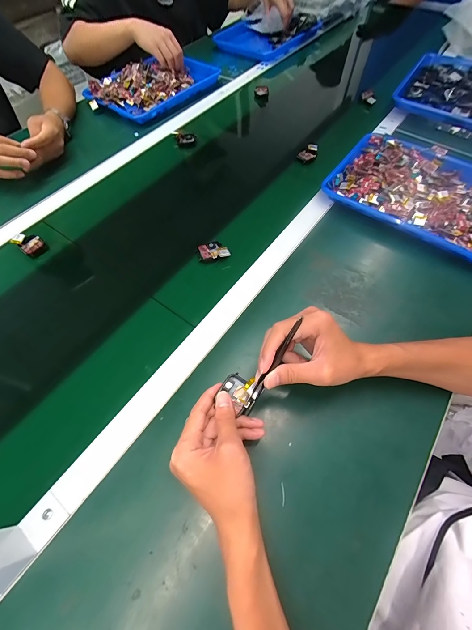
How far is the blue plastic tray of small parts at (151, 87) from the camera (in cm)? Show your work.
Opposite edges: (82, 95), (220, 71)
True size ≈ 39.3 cm
Size in pixels = √((220 − 82)² + (95 − 71)²) = 140 px
Focal length ≈ 280 px
Distance from the camera = focal length × true size ÷ size in pixels = 280 × 39.3 ÷ 140 = 78.6 cm
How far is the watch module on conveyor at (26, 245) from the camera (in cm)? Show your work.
Opposite edges: (17, 234), (43, 254)
True size ≈ 5.8 cm
Size in pixels = √((43 − 17)² + (254 − 234)²) = 33 px
Distance from the camera = focal length × true size ÷ size in pixels = 280 × 5.8 ÷ 33 = 49.2 cm
